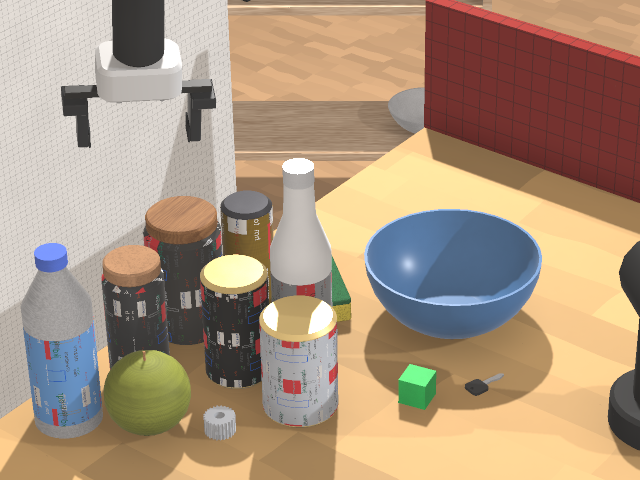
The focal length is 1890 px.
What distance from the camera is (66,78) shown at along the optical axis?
2259mm

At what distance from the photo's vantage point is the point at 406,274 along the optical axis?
2.01m

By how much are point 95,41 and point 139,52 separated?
82.6 centimetres

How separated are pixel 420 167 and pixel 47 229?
465 millimetres

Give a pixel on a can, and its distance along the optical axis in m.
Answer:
(233, 319), 1.834 m

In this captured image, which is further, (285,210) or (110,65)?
(285,210)

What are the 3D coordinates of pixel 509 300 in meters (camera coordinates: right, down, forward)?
(0.189, 0.060, 1.886)

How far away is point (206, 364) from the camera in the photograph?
1.89 metres

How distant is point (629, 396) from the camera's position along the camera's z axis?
71.12 inches

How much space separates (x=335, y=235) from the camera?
2.12m

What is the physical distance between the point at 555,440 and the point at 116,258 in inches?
17.98

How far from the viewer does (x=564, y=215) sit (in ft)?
7.05

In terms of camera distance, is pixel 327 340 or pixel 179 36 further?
pixel 179 36

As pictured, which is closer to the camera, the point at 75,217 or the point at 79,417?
the point at 79,417

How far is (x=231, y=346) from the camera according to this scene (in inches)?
72.90

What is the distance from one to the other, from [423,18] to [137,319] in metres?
2.73

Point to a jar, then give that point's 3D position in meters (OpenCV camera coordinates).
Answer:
(134, 302), at (-0.178, 0.060, 1.822)

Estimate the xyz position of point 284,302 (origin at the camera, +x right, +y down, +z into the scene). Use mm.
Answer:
(-34, 60, 1817)

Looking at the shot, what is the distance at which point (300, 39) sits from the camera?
4.39 m
